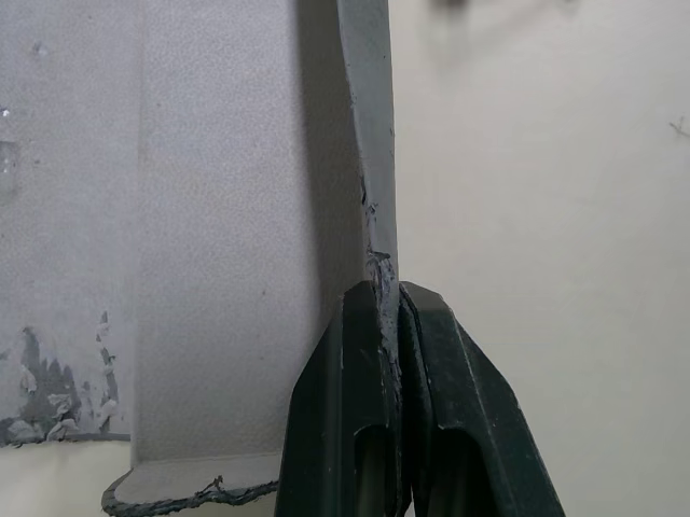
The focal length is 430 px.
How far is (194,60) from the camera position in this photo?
126mm

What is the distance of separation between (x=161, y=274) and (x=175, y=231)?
0.012 metres

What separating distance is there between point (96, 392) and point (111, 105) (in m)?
0.081

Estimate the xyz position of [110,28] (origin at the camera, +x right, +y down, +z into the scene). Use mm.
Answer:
(-72, -72, 130)

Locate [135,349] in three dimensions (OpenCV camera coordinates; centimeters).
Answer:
(-5.3, 2.2, 10.7)

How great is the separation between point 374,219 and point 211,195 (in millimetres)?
52

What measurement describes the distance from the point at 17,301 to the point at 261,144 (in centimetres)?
7.9

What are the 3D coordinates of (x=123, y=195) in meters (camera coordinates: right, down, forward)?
(-0.062, -0.018, 0.118)

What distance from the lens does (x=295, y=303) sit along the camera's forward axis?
107 mm

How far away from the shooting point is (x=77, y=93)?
126 millimetres

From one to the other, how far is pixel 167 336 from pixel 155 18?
97 millimetres

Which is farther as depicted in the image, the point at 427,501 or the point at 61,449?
the point at 61,449

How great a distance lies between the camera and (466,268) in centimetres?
10.1

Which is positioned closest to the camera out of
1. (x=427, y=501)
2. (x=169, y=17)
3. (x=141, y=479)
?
(x=427, y=501)

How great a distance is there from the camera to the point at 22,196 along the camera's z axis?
0.122 meters

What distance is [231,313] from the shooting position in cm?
10.7

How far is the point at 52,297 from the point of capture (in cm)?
11.3

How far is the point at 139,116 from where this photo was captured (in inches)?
4.84

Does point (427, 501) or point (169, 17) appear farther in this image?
point (169, 17)

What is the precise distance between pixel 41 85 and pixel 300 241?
9.6cm

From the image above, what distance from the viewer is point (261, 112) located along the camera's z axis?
121mm

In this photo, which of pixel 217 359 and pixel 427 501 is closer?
pixel 427 501

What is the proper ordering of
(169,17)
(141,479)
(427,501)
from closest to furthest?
1. (427,501)
2. (141,479)
3. (169,17)
